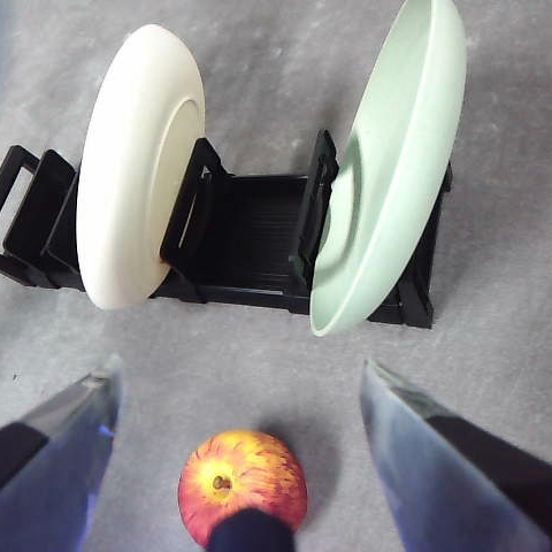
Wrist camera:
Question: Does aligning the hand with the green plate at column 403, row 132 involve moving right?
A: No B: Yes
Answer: B

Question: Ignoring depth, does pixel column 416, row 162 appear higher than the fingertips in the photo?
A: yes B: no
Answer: A

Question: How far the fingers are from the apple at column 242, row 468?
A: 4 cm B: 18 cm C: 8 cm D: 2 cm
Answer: B

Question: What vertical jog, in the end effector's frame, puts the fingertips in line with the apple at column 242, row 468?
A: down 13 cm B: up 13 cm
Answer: A

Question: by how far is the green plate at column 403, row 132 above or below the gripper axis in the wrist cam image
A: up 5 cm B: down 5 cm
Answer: A

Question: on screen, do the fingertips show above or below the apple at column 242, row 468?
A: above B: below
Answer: A

